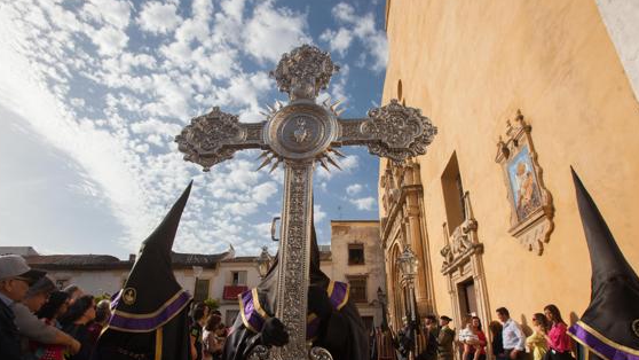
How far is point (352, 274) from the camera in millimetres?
26227

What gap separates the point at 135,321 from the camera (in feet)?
7.86

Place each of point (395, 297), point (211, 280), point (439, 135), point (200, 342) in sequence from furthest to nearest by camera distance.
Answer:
point (211, 280) → point (395, 297) → point (439, 135) → point (200, 342)

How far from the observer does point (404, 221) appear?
1525cm

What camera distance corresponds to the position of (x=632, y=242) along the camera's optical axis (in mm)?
3939

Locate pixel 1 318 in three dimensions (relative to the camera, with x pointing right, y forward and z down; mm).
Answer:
(-2074, 2390, 901)

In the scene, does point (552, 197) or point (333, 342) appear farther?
point (552, 197)

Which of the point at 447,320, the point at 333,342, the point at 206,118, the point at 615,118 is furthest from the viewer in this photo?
the point at 447,320

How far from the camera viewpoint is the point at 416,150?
320 cm

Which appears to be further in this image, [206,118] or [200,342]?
[200,342]

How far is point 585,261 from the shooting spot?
192 inches

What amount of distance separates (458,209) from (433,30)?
6051 mm

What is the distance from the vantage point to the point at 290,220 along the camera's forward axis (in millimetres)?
2963

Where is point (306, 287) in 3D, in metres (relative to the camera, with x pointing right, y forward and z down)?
(-0.10, 2.71, 0.79)

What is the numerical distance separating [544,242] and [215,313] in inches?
218

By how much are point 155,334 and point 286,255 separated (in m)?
1.06

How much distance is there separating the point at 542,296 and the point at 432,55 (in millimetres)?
9032

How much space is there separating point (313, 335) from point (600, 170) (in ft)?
13.2

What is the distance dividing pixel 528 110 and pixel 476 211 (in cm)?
350

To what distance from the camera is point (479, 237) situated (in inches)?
356

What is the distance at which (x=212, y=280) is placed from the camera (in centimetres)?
2696

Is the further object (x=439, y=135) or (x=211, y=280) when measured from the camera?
(x=211, y=280)

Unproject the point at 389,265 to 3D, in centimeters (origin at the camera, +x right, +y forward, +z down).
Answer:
(378, 1975, 459)
